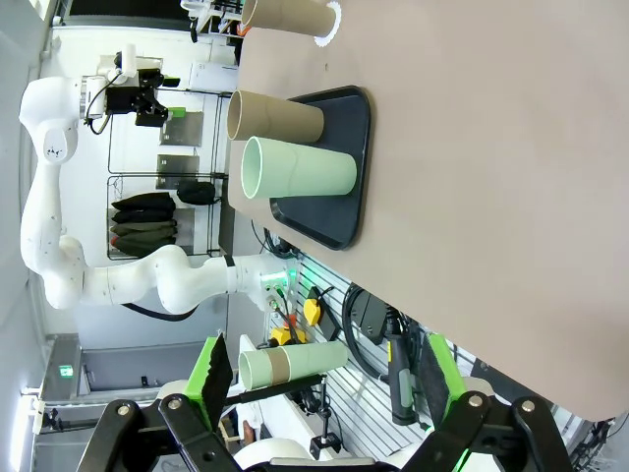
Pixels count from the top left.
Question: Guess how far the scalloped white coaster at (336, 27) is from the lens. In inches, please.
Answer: approximately 22.1 in

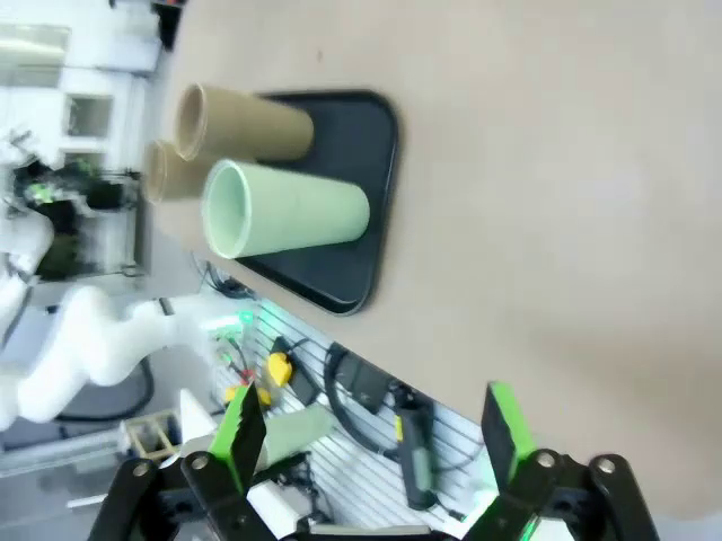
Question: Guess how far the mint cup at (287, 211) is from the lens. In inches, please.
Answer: approximately 13.9 in

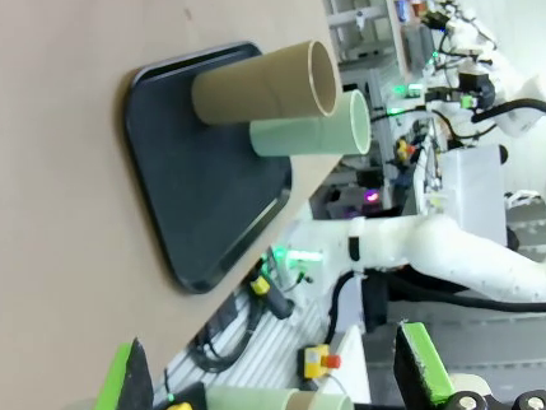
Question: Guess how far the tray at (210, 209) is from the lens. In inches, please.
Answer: approximately 22.4 in

